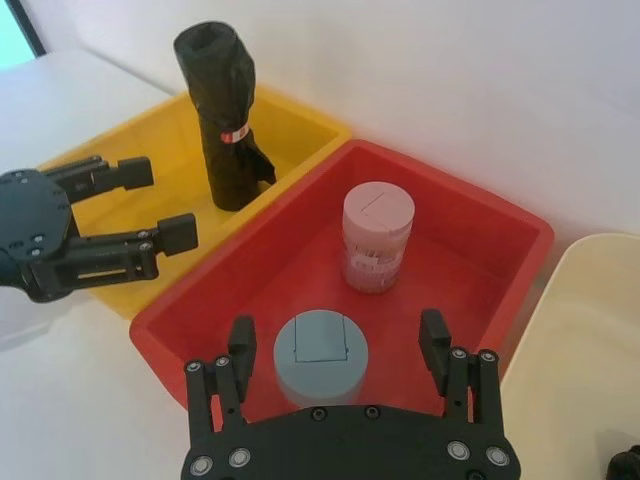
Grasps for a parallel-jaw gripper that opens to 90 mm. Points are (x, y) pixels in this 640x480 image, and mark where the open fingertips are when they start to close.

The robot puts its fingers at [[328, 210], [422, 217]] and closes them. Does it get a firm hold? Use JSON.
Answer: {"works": true}

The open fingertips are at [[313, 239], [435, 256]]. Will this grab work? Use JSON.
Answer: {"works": true}

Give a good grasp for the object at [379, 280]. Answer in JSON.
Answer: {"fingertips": [[328, 227], [422, 241]]}

